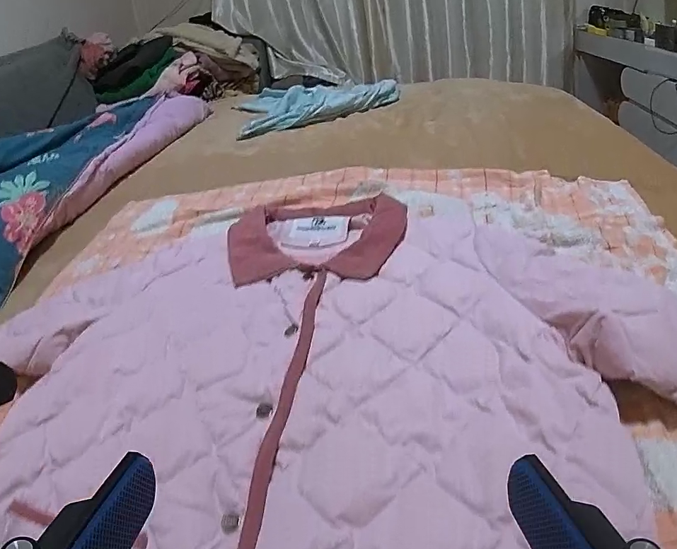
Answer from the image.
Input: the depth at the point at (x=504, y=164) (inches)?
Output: 30.6
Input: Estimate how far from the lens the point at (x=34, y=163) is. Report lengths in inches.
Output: 32.9
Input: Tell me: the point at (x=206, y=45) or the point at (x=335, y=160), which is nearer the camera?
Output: point at (x=335, y=160)
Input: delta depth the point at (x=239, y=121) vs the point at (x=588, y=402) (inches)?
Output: 43.6
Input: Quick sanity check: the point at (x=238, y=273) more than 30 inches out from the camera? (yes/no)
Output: no
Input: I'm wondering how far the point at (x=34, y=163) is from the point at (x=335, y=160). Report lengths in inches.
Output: 28.3
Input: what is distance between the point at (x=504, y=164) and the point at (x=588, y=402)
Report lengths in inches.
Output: 23.5
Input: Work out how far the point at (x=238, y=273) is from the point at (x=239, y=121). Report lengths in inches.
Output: 41.3
